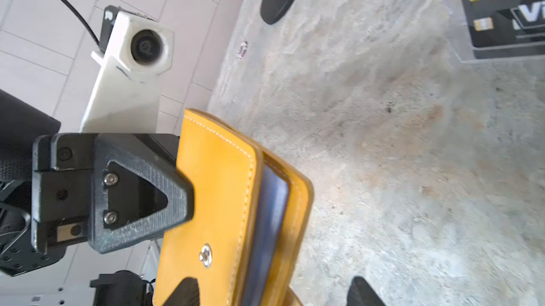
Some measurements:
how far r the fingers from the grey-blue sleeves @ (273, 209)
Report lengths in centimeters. 2.5
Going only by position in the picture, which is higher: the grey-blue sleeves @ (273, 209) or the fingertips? the grey-blue sleeves @ (273, 209)
